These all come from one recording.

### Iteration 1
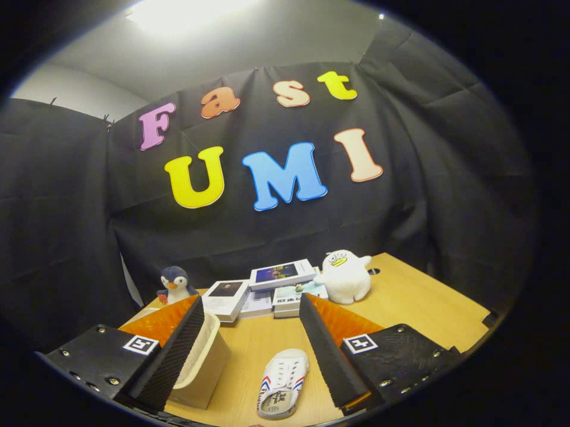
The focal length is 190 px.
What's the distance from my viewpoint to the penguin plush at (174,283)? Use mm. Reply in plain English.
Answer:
The penguin plush at (174,283) lies at roughly 571 millimeters from the camera.
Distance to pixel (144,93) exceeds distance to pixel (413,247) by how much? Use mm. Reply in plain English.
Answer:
Seen from the camera, pixel (144,93) lies further off than pixel (413,247) by about 800 millimeters.
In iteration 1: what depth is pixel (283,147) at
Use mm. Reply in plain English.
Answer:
Pixel (283,147) has a depth from the camera of 912 millimeters.

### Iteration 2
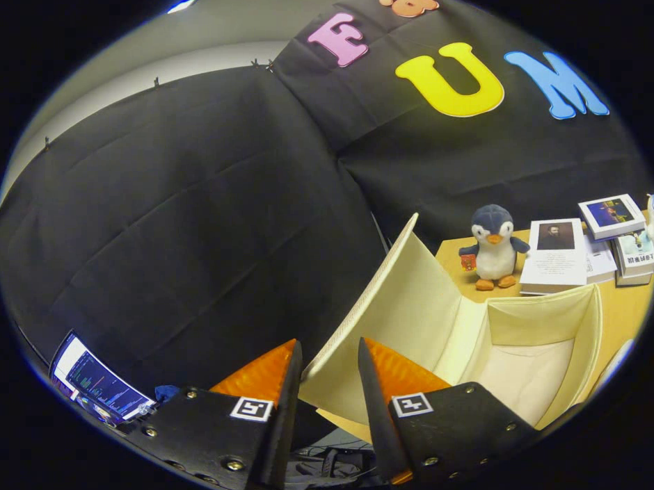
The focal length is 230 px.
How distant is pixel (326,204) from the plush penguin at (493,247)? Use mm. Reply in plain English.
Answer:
Straight-line distance, the plush penguin at (493,247) to pixel (326,204): 643 millimeters.
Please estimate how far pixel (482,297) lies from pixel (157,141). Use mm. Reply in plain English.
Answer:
Measured point to point, pixel (482,297) and pixel (157,141) are 1082 millimeters apart.
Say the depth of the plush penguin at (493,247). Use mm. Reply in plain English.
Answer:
Measured from the camera, the plush penguin at (493,247) is 437 millimeters away.
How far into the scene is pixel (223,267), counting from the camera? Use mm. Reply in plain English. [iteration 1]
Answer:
Pixel (223,267) sits 949 millimeters from the camera.
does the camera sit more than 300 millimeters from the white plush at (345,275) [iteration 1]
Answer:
Yes

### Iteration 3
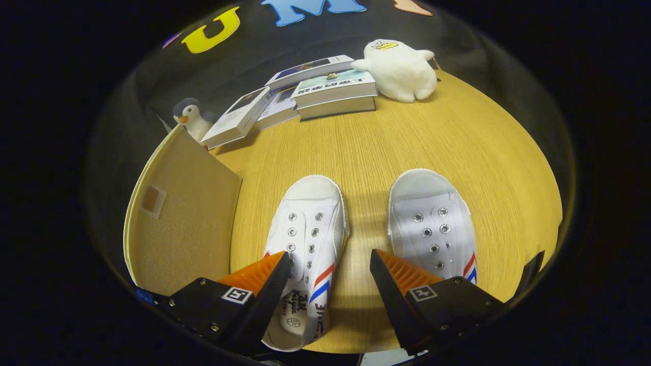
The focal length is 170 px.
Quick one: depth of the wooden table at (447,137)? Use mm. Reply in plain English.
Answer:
From the viewpoint of this photo, the wooden table at (447,137) is 218 millimeters away.
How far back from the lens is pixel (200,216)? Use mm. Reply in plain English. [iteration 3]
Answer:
Measured from the camera, pixel (200,216) is 185 millimeters away.

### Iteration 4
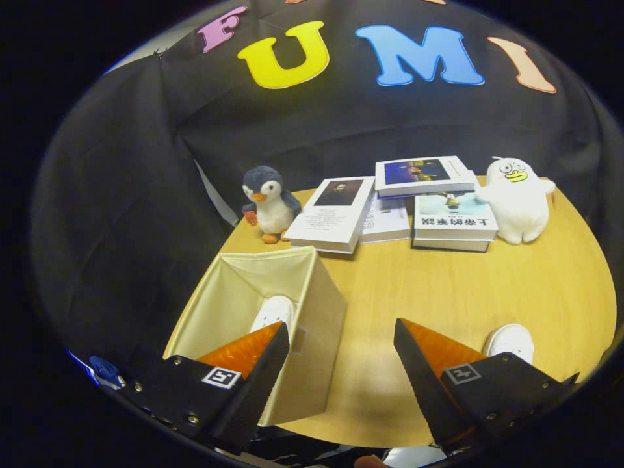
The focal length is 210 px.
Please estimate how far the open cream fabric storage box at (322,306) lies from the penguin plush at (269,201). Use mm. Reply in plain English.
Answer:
The vector from the open cream fabric storage box at (322,306) to the penguin plush at (269,201) has a length of 361 millimeters.
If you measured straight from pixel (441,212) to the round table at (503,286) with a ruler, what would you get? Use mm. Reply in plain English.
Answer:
The distance separating pixel (441,212) and the round table at (503,286) is roughly 214 millimeters.
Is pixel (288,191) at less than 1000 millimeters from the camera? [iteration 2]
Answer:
Yes
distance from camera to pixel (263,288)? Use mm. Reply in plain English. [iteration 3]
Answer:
Seen from the camera, pixel (263,288) lies at a depth of 81 millimeters.
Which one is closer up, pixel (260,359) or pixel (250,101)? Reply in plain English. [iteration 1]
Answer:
Pixel (260,359) and pixel (250,101) differ in depth, and the closer of them is pixel (260,359).
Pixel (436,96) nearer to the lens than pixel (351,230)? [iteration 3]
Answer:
No
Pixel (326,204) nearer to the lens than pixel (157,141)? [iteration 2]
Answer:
No
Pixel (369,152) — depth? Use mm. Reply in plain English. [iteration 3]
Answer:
In camera coordinates, pixel (369,152) has a depth of 247 millimeters.
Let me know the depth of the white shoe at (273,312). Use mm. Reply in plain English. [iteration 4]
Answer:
From where the picture was taken, the white shoe at (273,312) is about 389 millimeters away.
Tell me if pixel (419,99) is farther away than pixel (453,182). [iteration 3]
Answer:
Yes
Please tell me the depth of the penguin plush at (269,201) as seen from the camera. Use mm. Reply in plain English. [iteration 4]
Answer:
The penguin plush at (269,201) appears at a camera distance of 539 millimeters.
